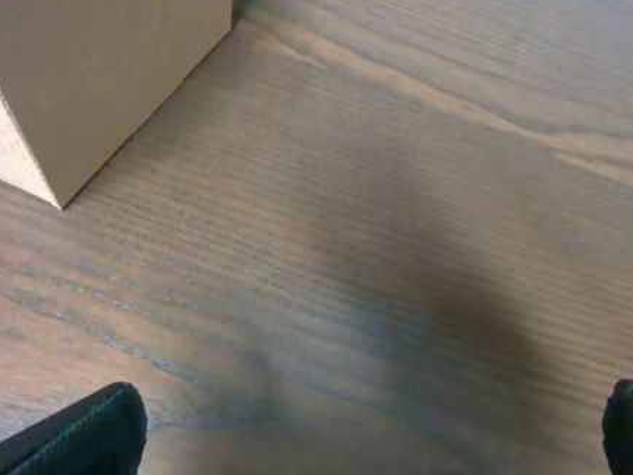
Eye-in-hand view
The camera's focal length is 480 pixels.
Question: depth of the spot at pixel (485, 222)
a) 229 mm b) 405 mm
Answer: a) 229 mm

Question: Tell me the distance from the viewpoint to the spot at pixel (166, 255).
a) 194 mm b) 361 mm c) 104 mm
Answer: a) 194 mm

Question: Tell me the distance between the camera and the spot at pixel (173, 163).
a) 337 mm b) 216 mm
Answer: b) 216 mm

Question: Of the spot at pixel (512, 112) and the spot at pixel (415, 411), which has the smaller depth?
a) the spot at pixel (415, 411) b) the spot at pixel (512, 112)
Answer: a) the spot at pixel (415, 411)

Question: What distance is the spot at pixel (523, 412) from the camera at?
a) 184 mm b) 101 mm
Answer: a) 184 mm

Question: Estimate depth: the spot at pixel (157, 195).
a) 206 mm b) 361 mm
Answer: a) 206 mm

